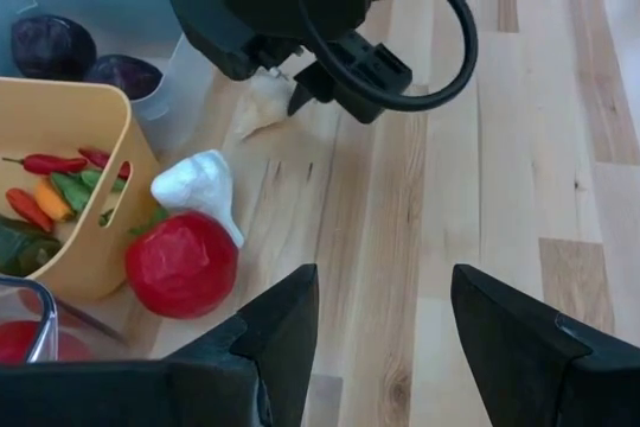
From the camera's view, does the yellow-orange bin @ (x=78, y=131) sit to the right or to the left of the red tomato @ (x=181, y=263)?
left
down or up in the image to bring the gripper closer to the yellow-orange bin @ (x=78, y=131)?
up
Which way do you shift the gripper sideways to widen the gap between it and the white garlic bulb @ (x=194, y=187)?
right
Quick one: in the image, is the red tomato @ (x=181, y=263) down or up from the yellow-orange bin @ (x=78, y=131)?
down
